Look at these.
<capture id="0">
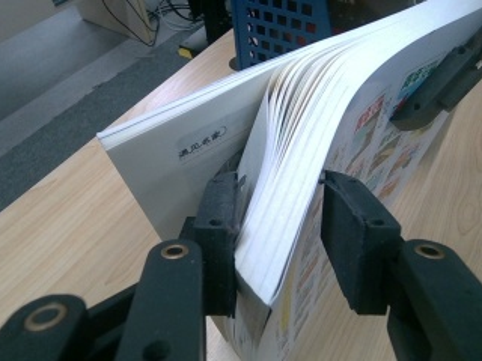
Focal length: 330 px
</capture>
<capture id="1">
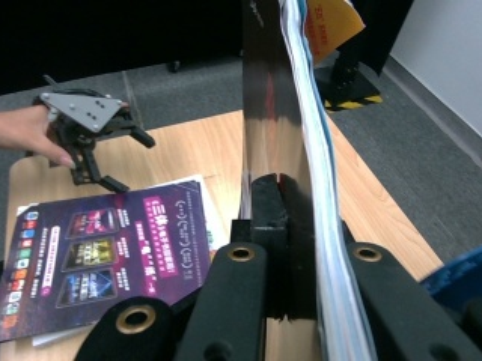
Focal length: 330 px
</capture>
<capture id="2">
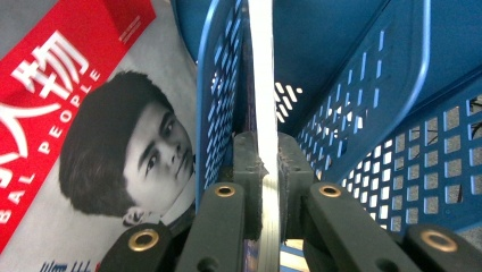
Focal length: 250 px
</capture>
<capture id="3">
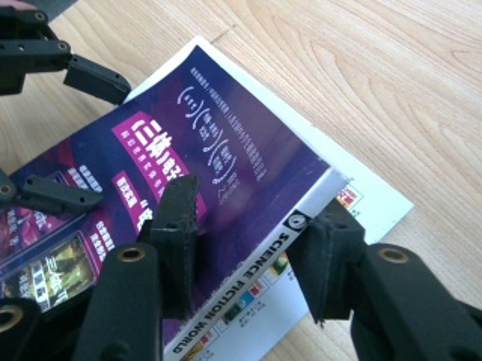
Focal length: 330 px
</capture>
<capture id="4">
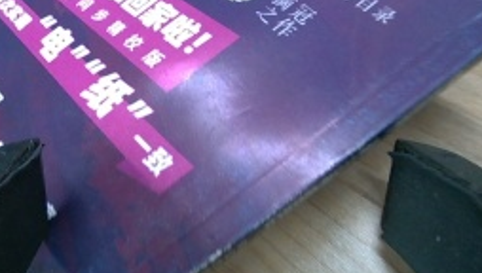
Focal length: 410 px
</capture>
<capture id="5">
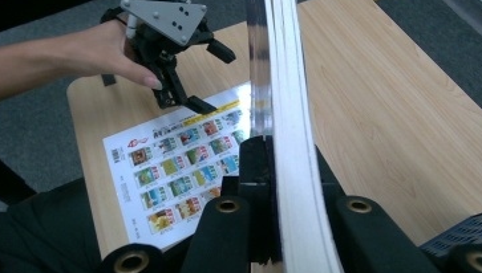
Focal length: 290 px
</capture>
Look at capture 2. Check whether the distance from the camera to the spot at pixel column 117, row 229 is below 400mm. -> Yes
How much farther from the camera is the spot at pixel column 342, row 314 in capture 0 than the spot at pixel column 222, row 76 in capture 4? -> 198mm
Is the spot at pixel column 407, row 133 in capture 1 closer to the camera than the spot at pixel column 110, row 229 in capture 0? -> No
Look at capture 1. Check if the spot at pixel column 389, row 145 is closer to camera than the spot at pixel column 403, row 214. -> No
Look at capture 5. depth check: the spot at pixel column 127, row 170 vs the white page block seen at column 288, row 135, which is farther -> The spot at pixel column 127, row 170
